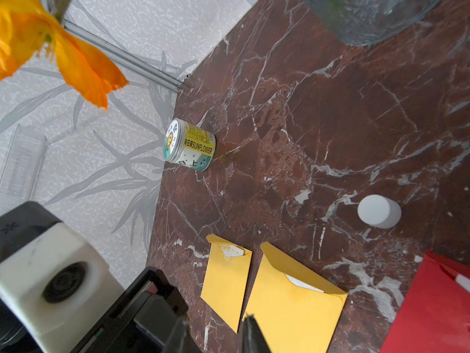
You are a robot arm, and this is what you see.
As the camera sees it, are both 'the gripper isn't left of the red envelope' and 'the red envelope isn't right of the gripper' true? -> no
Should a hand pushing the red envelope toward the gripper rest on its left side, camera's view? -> no
